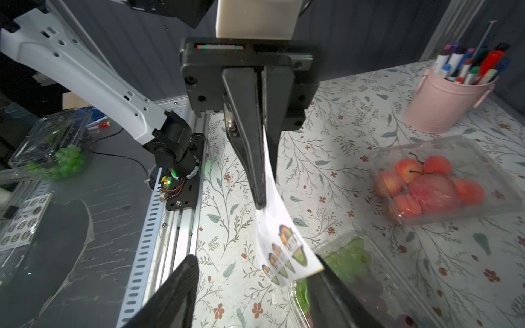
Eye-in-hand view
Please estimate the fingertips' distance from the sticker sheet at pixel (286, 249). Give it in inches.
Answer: 0.8 in.
